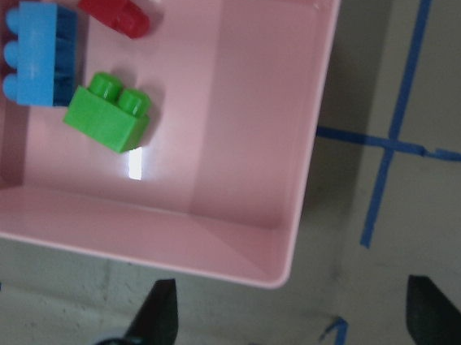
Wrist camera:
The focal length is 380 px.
The gripper's remaining advance to be level with the red block at pixel 102,2 is 7.7 in.
Depth aside, aligning with the box at pixel 230,61 needs a move of 1.7 in left and 4.7 in up.
Measured from the fingertips in the gripper frame, the green block at pixel 107,114 lies 6.0 in left, 2.7 in up and 7.5 in forward.
Pointing the TCP at the red block at pixel 102,2 means moving it in the image up.
